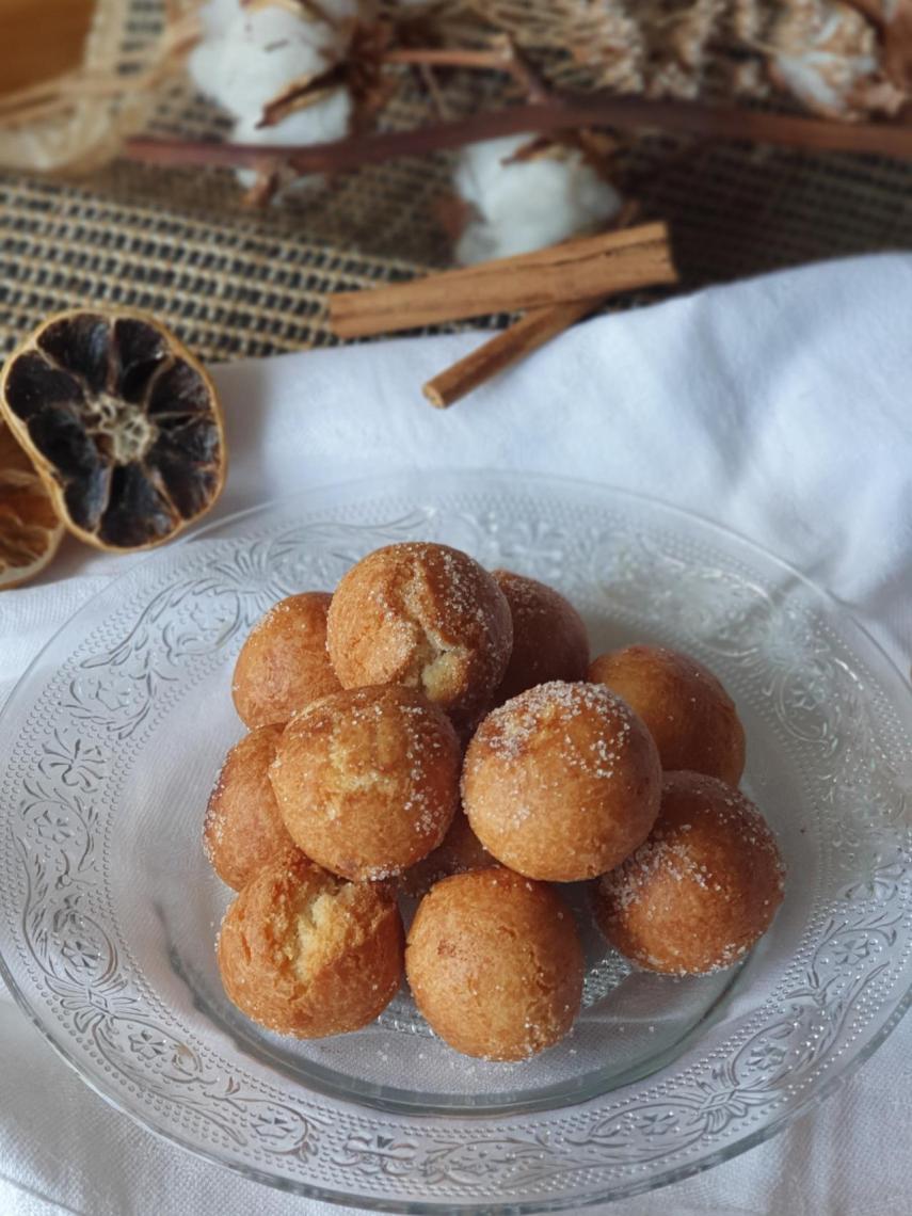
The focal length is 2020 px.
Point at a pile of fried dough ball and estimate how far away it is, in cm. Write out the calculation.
Position in the image: (472, 810)
Edges: (214, 790), (769, 830)
Size in the image = sqrt((769 - 214)^2 + (830 - 790)^2) = 556 px
Real size ≈ 10.1 cm
Distance = focal length * real size / size in the image = 2020 * 10.1 / 556 = 36.7 cm
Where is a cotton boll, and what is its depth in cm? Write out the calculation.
Position in the image: (527, 200)
Edges: (467, 202), (618, 193)
Size in the image = sqrt((618 - 467)^2 + (202 - 193)^2) = 151 px
Real size ≈ 4.0 cm
Distance = focal length * real size / size in the image = 2020 * 4.0 / 151 = 53.5 cm
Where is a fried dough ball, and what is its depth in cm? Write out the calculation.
Position in the image: (694, 882)
Edges: (643, 966), (744, 797)
Size in the image = sqrt((744 - 643)^2 + (966 - 797)^2) = 197 px
Real size ≈ 3.6 cm
Distance = focal length * real size / size in the image = 2020 * 3.6 / 197 = 36.9 cm
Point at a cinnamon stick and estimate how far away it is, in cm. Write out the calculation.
Position in the image: (512, 283)
Edges: (330, 321), (670, 251)
Size in the image = sqrt((670 - 330)^2 + (321 - 251)^2) = 347 px
Real size ≈ 8.7 cm
Distance = focal length * real size / size in the image = 2020 * 8.7 / 347 = 50.6 cm
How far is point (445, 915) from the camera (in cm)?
36.4
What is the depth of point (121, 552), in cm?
45.8
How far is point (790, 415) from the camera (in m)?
0.486
